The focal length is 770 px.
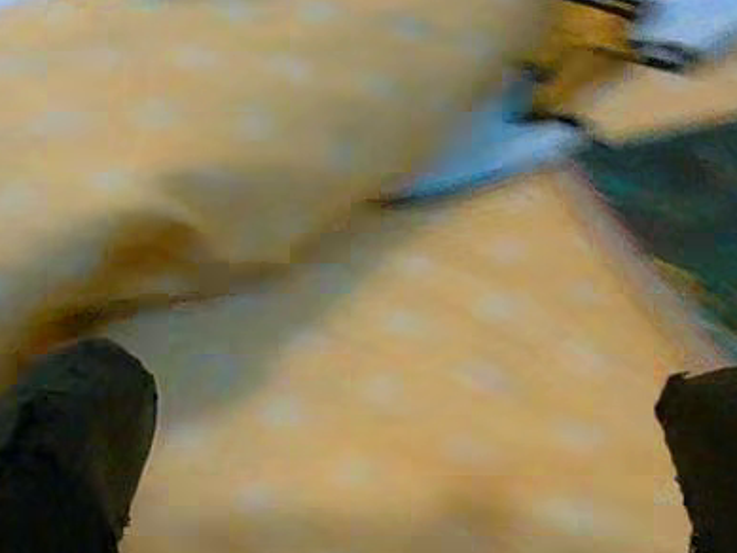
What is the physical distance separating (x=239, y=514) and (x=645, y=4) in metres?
0.238

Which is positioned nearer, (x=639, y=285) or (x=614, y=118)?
(x=639, y=285)

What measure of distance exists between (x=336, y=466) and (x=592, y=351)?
0.222ft

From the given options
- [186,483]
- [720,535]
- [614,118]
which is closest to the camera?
[720,535]

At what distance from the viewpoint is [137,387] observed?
97 millimetres

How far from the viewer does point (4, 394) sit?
8.1 cm

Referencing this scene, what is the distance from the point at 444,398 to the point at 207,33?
11.6 cm

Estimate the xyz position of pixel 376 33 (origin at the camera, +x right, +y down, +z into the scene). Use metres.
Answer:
(0.002, -0.071, 0.229)

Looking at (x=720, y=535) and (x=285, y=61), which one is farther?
(x=285, y=61)

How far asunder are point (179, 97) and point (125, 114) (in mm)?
14

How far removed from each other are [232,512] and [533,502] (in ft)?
0.221

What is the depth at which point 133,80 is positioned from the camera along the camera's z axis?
20.0 cm

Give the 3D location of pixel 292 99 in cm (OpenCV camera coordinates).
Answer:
(-2.1, -4.7, 21.0)

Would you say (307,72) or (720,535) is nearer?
(720,535)

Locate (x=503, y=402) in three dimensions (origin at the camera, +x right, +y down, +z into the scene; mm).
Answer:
(31, 30, 181)

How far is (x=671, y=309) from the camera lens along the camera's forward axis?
0.638ft

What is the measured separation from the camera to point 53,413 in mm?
76

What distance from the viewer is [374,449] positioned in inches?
6.99

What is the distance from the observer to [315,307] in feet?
0.678

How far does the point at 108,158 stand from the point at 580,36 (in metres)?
0.181

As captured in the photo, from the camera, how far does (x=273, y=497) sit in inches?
6.84

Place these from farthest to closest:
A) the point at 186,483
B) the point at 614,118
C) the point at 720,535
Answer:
1. the point at 614,118
2. the point at 186,483
3. the point at 720,535

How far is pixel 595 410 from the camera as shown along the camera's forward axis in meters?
0.176
